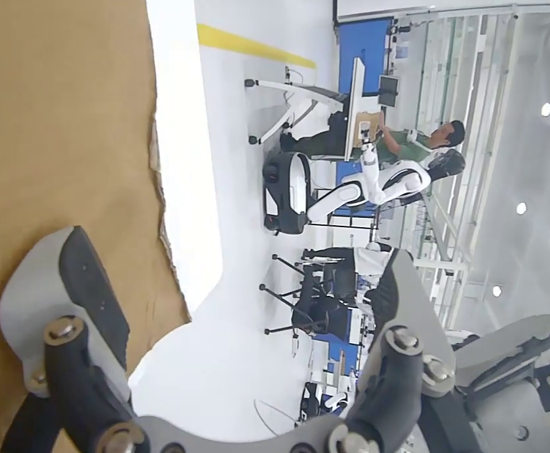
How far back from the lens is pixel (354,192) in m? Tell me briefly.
2.76m from the camera.
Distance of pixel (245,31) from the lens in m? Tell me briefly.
Maybe 2.24m.
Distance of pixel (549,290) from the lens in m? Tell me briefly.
Roughly 5.13m from the viewpoint.
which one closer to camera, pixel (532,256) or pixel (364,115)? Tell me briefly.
Going with pixel (364,115).
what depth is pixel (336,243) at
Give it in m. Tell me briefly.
Looks like 5.15m.
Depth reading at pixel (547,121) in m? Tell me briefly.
The camera is 4.94m from pixel (547,121).
